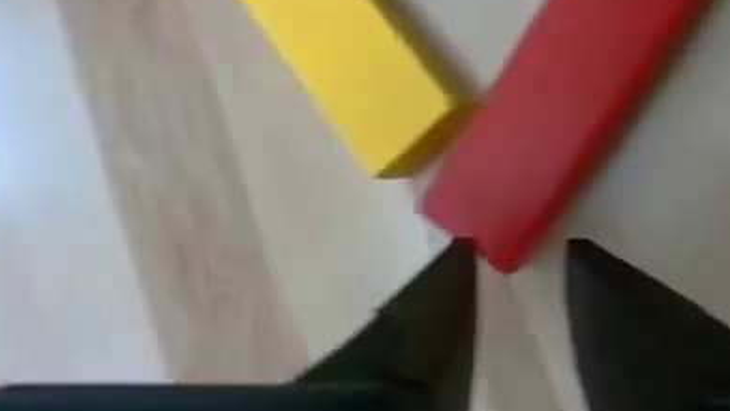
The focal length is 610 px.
measured depth of point [45, 94]: 20 centimeters
straight-line distance the block at pixel [580, 68] to point [312, 181]: 7 centimeters
point [684, 181] depth estimate: 11 centimeters
range to the block at pixel [580, 68]: 11 centimeters
depth to point [640, 190]: 12 centimeters
depth to point [406, 220]: 15 centimeters
